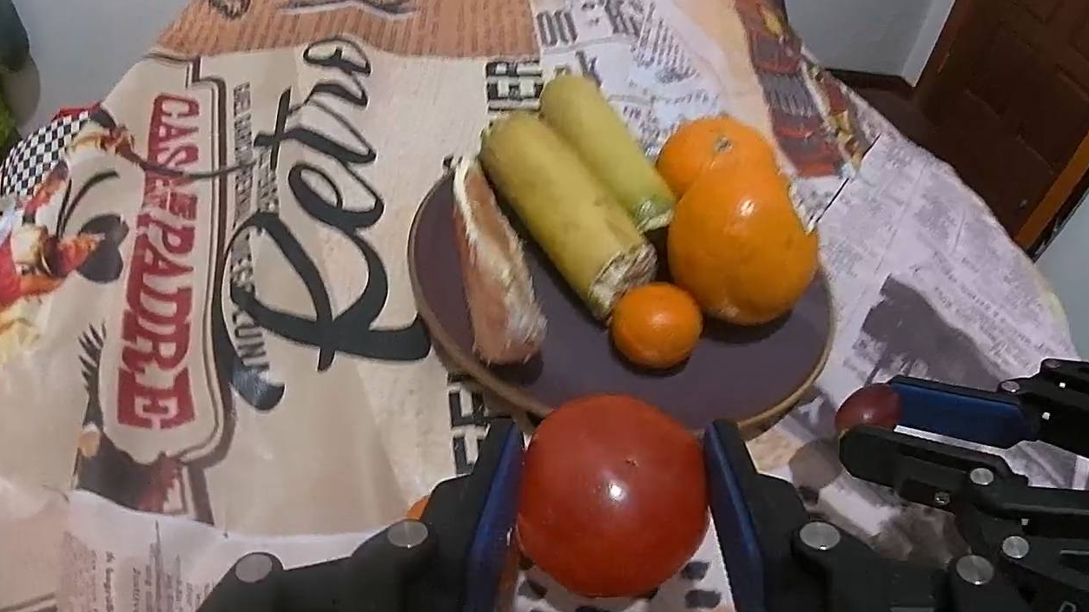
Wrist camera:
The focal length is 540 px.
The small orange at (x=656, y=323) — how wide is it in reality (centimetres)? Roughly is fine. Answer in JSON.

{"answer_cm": 3}

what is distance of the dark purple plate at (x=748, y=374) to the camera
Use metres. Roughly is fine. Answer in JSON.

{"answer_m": 0.22}

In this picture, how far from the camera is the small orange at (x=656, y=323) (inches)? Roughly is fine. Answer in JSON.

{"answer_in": 8}

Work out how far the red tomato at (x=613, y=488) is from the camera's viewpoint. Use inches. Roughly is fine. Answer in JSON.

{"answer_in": 4}

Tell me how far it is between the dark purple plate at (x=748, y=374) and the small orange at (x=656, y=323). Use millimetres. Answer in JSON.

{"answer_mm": 48}

